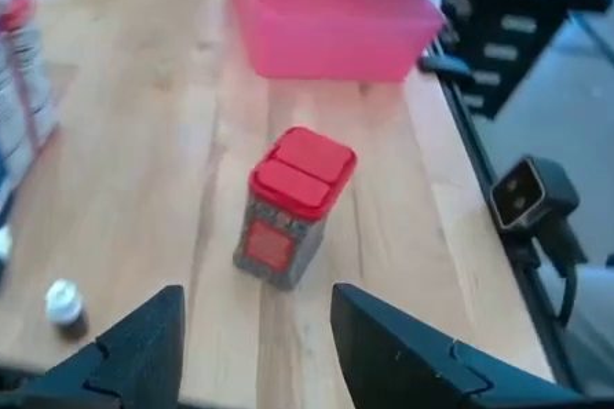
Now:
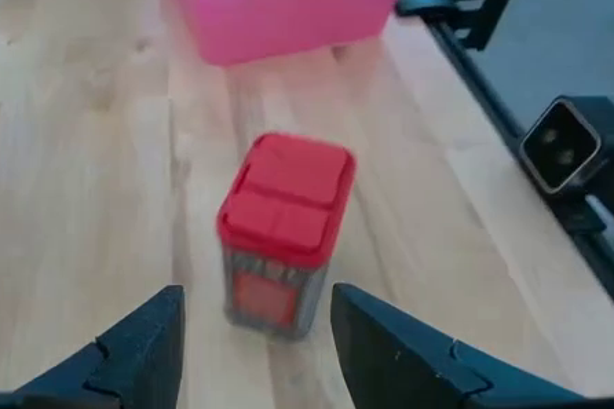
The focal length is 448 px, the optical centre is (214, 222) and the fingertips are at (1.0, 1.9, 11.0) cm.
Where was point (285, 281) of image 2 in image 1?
[288, 230]
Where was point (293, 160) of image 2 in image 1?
[312, 148]
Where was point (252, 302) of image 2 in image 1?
[259, 247]
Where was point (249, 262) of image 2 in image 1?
[265, 211]
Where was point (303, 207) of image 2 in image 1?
[312, 179]
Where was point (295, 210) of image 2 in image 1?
[306, 179]
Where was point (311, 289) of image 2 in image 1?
[305, 243]
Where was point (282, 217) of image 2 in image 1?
[296, 183]
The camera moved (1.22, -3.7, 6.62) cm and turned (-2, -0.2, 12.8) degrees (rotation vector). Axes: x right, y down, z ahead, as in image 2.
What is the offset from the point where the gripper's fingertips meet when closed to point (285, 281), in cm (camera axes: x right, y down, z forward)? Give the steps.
Same point in image 1: (288, 230)
Lens distortion: small
With the camera's turn undone = (288, 230) rotated by (2, 0.2, -12.8) degrees = (288, 198)
Shift in y = 198 − 281 = -83 px
Pixels from centre = 198 − 222 = -24 px
Depth = (focal length × move down − pixels from centre × move ahead) ÷ shift = (448 × (-3.7) − (-24) × 6.62) ÷ (-83) = (-1657.6 − (-158.88)) ÷ (-83) = -1498.72 ÷ (-83) = 18.1 cm
Right of the camera = (x − centre x) × depth ÷ focal length = (285 − 214) × 18.1 ÷ 448 = 2.9 cm
Down from the camera = (y − centre y) × depth ÷ focal length = (281 − 222) × 18.1 ÷ 448 = 2.4 cm
From the fingertips = (right, down, depth) − fingertips = (2.9, 2.4, 18.1) − (1.0, 1.9, 11.0) = (1.9, 0.5, 7.1) cm
Would closing now pinch that exact spot? no
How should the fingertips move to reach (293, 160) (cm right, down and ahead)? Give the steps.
Same point in image 1: (312, 148)
Lens distortion: small
With the camera's turn undone = (312, 148) rotated by (2, 0.2, -12.8) degrees = (294, 112)
Shift in y = 112 − 160 = -48 px
Pixels from centre = 112 − 222 = -110 px
Depth = (focal length × move down − pixels from centre × move ahead) ÷ shift = (448 × (-3.7) − (-110) × 6.62) ÷ (-48) = (-1657.6 − (-728.2)) ÷ (-48) = -929.4 ÷ (-48) = 19.4 cm
Right of the camera = (x − centre x) × depth ÷ focal length = (293 − 214) × 19.4 ÷ 448 = 3.4 cm
Down from the camera = (y − centre y) × depth ÷ focal length = (160 − 222) × 19.4 ÷ 448 = -2.7 cm
From the fingertips = (right, down, depth) − fingertips = (3.4, -2.7, 19.4) − (1.0, 1.9, 11.0) = (2.4, -4.6, 8.4) cm
Would closing now pinch that exact spot? no
